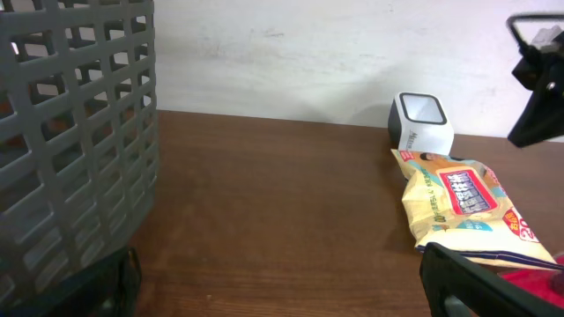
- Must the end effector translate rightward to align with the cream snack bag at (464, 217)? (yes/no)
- yes
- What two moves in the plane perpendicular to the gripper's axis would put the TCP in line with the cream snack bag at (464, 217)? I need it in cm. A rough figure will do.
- 20 centimetres right and 12 centimetres down
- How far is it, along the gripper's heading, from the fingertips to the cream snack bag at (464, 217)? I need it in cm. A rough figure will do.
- around 18 centimetres
